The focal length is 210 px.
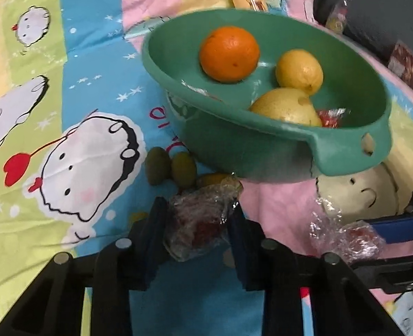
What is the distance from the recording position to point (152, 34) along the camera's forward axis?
13.5cm

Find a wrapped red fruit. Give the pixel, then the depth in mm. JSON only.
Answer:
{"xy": [200, 224], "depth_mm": 107}

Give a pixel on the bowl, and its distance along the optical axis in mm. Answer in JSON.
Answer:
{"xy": [350, 146], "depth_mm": 82}

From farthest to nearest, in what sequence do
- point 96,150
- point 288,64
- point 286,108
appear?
point 288,64 > point 96,150 > point 286,108

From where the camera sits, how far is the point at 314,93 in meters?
0.197

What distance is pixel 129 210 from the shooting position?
13.8 centimetres

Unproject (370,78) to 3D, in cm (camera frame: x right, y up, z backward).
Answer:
(15.1, 7.6, -13.6)

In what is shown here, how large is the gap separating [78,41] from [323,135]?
0.419 m

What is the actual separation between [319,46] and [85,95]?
0.918 feet

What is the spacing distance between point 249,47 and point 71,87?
0.740 feet

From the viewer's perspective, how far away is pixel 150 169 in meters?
0.147

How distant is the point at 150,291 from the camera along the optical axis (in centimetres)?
10.9

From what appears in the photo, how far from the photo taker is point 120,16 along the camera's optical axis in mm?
300

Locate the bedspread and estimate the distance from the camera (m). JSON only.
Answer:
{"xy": [84, 63], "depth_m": 0.261}

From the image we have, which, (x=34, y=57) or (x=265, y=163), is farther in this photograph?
(x=34, y=57)

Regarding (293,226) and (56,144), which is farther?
(56,144)

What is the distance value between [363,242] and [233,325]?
0.087 m

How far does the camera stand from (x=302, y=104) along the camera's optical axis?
0.125 m

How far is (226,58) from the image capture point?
0.617ft

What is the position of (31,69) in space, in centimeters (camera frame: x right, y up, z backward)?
(-32.5, 17.5, -25.8)
